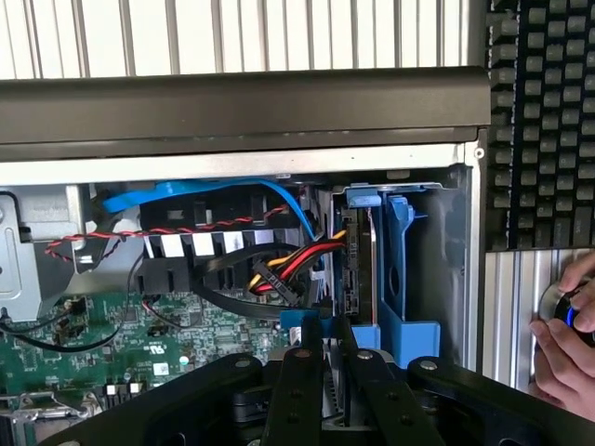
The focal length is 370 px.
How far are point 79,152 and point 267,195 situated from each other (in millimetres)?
108

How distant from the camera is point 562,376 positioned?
338mm

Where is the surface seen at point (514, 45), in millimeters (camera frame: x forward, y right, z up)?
(303, 182, 152)

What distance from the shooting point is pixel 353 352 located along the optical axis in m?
0.11

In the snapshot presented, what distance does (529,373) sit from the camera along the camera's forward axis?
1.262 ft

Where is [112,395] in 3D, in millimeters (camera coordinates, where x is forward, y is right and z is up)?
(326, -167, -152)

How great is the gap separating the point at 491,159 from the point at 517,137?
2.9 centimetres

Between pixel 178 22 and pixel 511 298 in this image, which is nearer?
pixel 178 22

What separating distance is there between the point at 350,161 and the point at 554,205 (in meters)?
0.26

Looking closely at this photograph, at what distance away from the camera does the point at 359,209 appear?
19.5cm

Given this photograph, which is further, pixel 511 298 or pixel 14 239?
pixel 511 298

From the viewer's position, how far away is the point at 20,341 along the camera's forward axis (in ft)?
1.08

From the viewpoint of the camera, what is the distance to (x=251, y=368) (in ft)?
0.33

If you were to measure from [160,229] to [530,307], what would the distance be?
368mm

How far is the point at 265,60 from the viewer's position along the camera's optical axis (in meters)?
0.33

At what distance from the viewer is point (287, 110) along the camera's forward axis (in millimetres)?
167

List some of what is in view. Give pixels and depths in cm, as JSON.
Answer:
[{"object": "disk", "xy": [359, 270], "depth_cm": 19.9}]
